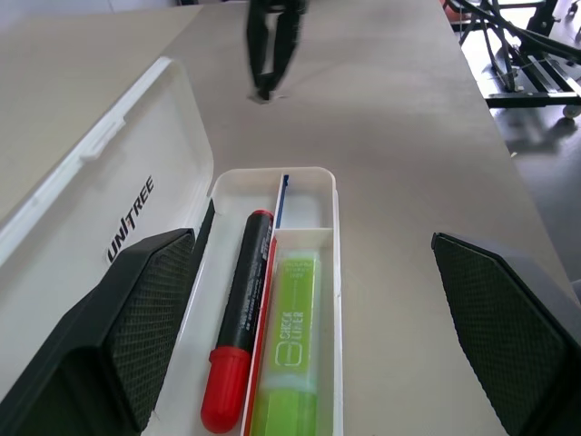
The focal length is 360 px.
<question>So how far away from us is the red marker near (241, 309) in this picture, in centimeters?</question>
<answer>16.3 cm</answer>
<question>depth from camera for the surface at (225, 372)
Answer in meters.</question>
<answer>0.144 m</answer>
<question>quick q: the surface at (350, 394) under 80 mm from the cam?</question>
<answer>No</answer>
